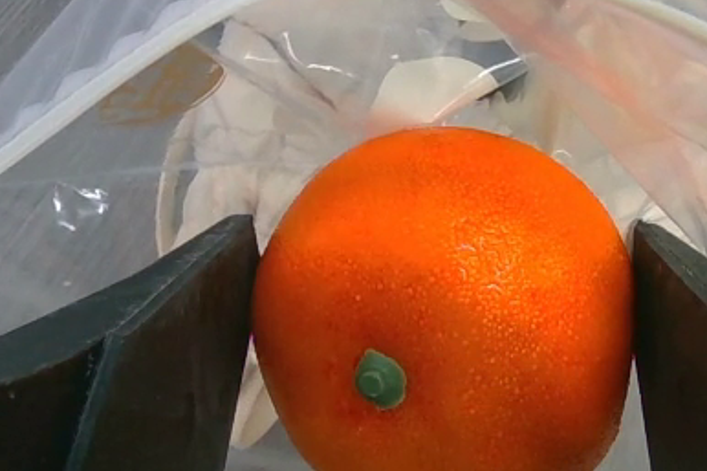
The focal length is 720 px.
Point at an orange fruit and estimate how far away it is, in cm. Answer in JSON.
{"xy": [440, 303], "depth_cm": 11.1}
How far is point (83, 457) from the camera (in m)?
0.077
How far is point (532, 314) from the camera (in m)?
0.112
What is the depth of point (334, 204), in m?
0.123
